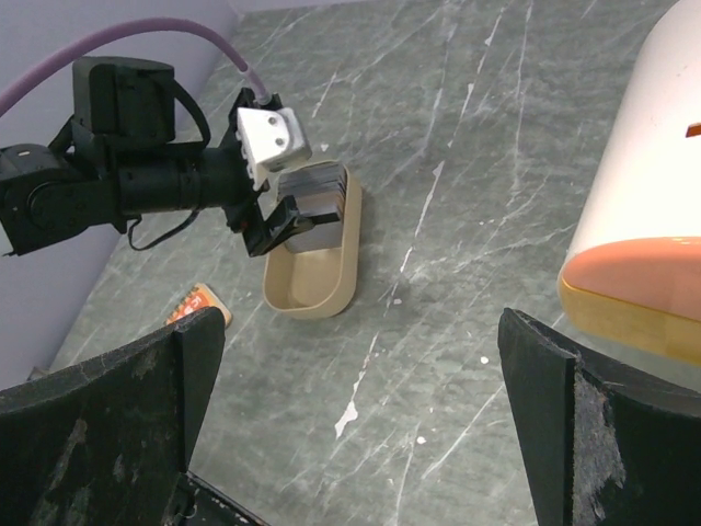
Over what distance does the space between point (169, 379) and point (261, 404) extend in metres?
0.447

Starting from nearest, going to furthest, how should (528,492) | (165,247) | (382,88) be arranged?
(528,492) < (382,88) < (165,247)

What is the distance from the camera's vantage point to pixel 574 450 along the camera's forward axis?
8.9 centimetres

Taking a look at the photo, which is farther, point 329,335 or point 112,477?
point 329,335

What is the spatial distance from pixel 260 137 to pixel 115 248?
0.498 meters

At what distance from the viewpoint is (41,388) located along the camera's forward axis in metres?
0.088

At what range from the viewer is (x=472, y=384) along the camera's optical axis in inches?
17.25

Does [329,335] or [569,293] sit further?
[329,335]

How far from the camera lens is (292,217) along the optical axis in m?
0.436

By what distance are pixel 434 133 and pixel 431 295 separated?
210mm

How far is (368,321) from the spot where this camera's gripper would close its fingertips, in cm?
36.9

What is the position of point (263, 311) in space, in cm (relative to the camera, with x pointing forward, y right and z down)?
(58.9, -10.6, 6.0)

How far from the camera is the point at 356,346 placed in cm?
51.0

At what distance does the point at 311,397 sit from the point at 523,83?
43.0cm

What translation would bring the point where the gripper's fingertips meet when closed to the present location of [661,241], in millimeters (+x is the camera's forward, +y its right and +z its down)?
(44, 129, -27)

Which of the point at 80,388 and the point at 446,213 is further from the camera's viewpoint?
the point at 446,213

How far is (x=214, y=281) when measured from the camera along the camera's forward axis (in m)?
0.650

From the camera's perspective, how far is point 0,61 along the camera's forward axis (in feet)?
2.079

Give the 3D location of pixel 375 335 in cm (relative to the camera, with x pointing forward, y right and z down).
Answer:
(50.5, 2.7, 7.7)

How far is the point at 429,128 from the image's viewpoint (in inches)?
22.88

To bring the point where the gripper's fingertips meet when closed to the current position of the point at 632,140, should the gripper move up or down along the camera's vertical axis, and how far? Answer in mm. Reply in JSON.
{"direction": "up", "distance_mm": 82}

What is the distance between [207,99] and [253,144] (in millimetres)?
508

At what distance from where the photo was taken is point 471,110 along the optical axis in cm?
56.2

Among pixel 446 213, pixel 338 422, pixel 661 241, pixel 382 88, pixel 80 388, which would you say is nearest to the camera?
pixel 80 388

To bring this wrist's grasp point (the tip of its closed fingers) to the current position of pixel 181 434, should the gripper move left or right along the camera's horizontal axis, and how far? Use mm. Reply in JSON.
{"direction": "left", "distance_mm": 45}

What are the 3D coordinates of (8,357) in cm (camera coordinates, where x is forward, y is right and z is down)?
(71.3, -49.6, 13.7)
